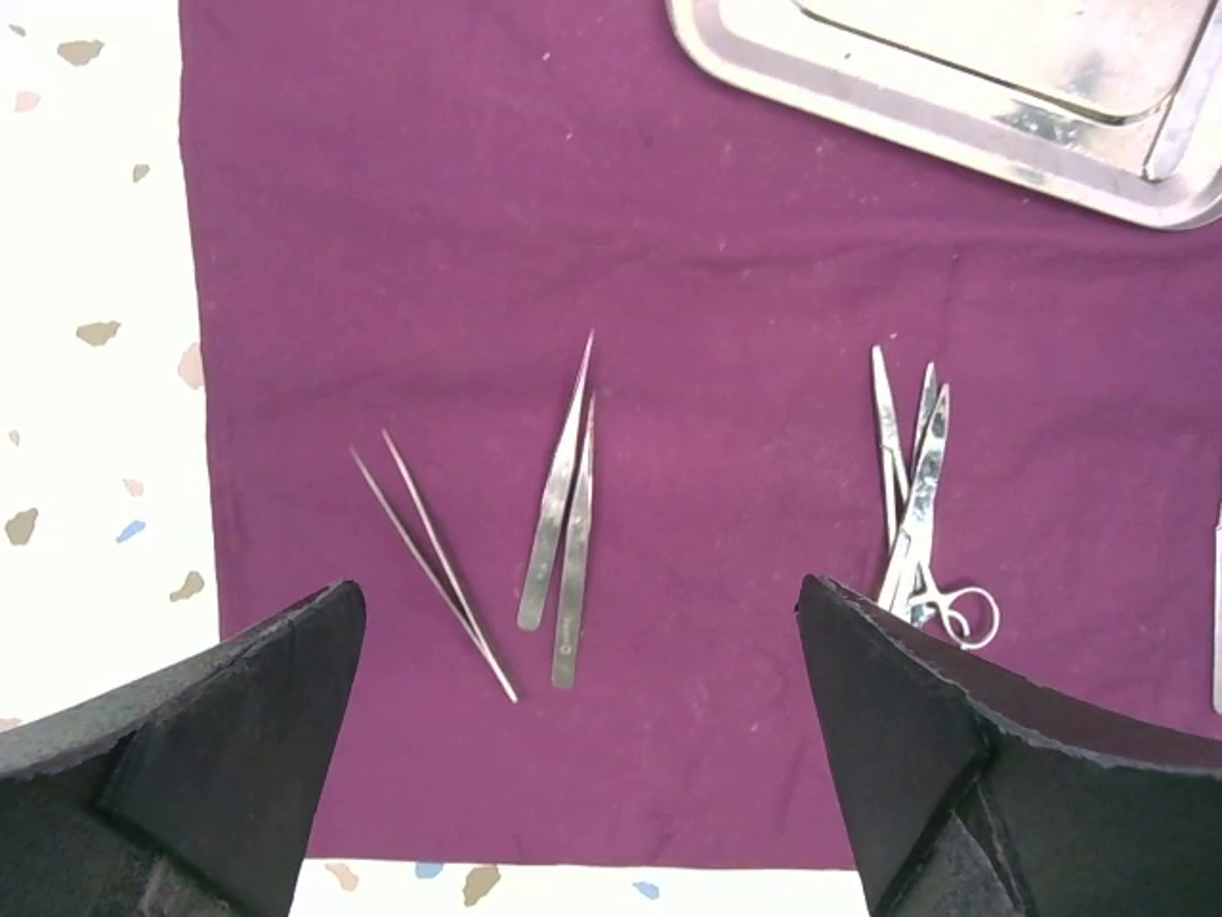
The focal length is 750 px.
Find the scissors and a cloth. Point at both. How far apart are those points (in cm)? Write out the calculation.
Scissors: pixel (909, 593), depth ≈ 32.8 cm
Cloth: pixel (440, 190), depth ≈ 29.5 cm
Gap across the image ≈ 26.0 cm
Depth gap = 32.8 − 29.5 = 3.3 cm
Total distance = √(gap across the image² + depth gap²) = √(26.0² + 3.3²) = 26.2 cm
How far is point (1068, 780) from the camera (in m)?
0.063
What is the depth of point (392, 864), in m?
0.350
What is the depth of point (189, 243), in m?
0.299
